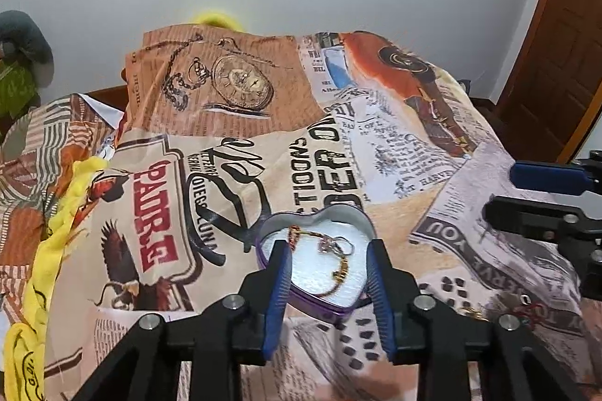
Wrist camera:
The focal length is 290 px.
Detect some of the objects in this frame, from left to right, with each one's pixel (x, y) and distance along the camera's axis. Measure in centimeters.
1. purple heart-shaped tin: [319, 308]; 19.3 cm
2. gold jewelry piece: [326, 244]; 23.6 cm

